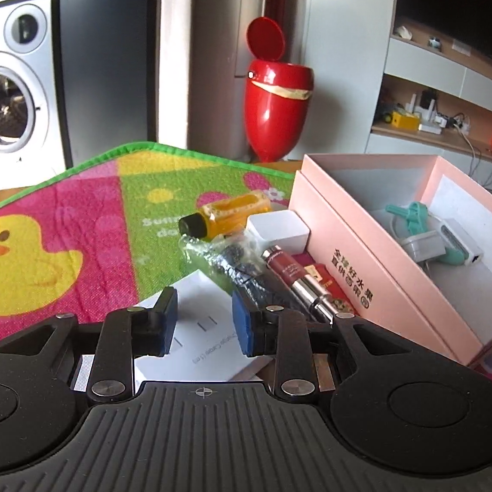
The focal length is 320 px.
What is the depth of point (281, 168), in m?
0.391
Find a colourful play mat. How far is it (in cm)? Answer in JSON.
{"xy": [30, 243], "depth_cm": 23.8}
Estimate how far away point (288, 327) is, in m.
0.089
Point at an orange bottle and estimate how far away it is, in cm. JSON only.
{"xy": [228, 215], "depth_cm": 24.9}
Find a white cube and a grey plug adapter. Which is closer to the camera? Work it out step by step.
White cube: pixel (279, 230), depth ≈ 24.1 cm
Grey plug adapter: pixel (423, 247), depth ≈ 20.2 cm
Depths: 20.2 < 24.1
Answer: grey plug adapter
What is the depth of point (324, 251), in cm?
22.7
